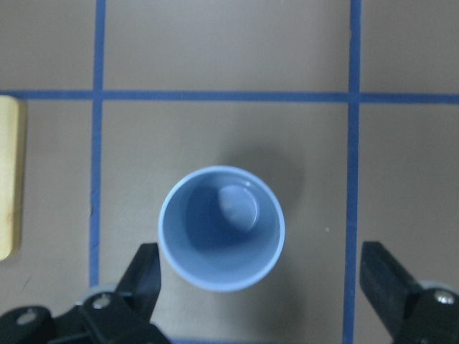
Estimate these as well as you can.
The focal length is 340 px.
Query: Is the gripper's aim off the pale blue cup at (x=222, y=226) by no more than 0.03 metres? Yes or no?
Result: no
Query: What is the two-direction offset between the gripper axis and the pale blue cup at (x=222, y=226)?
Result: 0.027 metres left; 0.043 metres down
